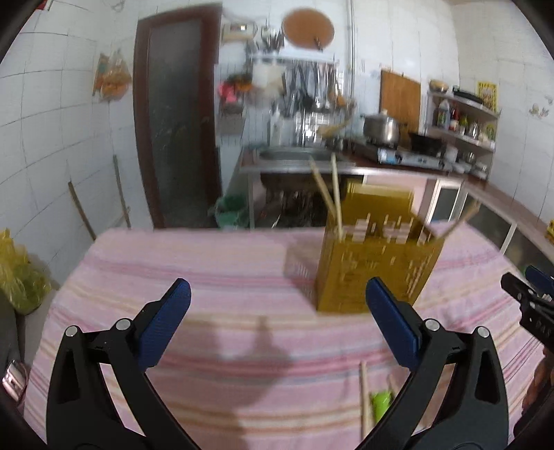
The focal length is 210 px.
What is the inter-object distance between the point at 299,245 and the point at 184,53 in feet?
5.01

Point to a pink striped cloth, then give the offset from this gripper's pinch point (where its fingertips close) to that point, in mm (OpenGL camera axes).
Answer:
(215,267), offset (-105, -45, -219)

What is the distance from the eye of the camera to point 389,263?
0.23 meters

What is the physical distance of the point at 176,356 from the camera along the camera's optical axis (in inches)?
7.89

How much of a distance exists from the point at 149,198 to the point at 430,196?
6.897 feet

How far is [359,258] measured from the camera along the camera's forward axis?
0.23m

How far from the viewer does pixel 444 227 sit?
464mm

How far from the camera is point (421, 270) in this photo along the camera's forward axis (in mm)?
227

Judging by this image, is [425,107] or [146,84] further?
[425,107]

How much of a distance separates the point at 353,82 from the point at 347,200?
4.766 ft

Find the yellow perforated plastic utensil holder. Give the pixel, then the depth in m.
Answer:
[377, 267], 0.230 m

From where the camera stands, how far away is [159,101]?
3.908 ft

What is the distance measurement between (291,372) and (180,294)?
0.602 feet

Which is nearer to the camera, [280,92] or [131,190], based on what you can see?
[280,92]

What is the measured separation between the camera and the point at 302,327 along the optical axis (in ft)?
0.84

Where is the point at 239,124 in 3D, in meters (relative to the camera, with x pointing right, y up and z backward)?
(-0.256, 0.658, -1.343)

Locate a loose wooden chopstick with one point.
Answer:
(364,395)

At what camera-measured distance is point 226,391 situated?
17.3 cm

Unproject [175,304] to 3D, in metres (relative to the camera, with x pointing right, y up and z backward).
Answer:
(-0.049, -0.040, -0.089)

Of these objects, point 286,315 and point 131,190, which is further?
point 131,190
